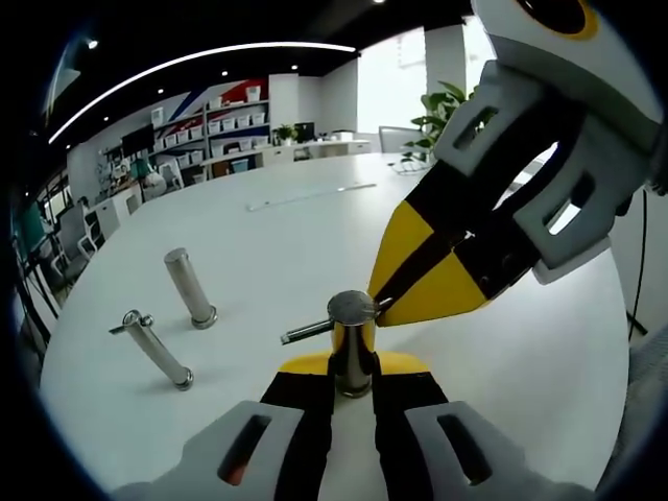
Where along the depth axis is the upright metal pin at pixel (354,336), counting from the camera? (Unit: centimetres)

The depth is 8.3cm.

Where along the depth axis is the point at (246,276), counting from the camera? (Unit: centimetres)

The depth is 20.7cm.

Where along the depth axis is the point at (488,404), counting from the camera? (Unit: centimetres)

The depth is 9.1cm.

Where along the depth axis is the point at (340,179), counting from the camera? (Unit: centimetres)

The depth is 57.4cm.

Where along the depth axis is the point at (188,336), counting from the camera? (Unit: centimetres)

The depth is 13.5cm.

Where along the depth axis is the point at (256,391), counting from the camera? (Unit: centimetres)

The depth is 10.6cm.

